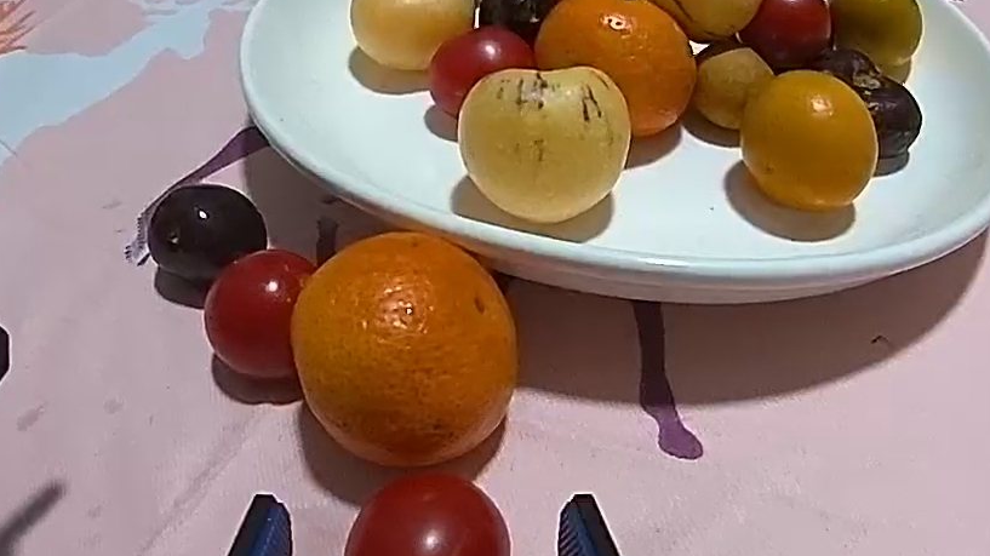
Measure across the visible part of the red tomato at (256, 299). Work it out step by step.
True span ~ 2.8 cm
Opposite edges: (242, 374), (266, 250)
Span in the image = sqrt((266 - 242)**2 + (374 - 250)**2) = 126 px
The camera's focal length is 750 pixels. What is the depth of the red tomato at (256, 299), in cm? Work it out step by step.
Distance = focal length * true span / span in the image = 750 * 2.8 / 126 = 16.7 cm
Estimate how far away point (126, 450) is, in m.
0.17
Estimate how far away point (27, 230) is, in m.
0.23
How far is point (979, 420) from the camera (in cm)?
14.4
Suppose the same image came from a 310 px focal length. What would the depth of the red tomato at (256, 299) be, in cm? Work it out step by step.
Distance = focal length * true span / span in the image = 310 * 2.8 / 126 = 6.9 cm
